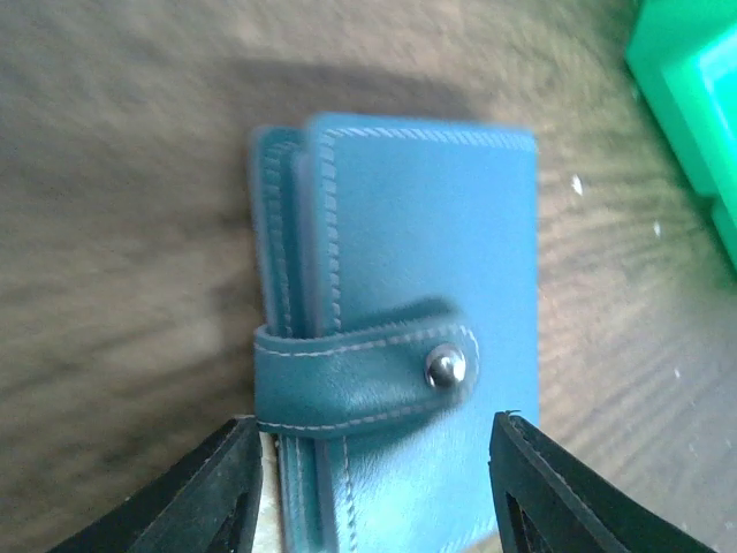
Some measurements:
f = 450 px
### I want the depth gap: how far behind pixel (95, 294) is pixel (557, 265) (cm)?
8.7 centimeters

### Out of pixel (425, 489) and pixel (142, 47), which is closer in?
pixel (142, 47)

### which is nearer, pixel (480, 273) or pixel (17, 258)
pixel (17, 258)

### I want to know how far pixel (546, 293) is from the camera. (in cm)
16.3 centimeters

### Distance of pixel (546, 293) relative to pixel (425, 489) (cm)?
8.9 centimeters

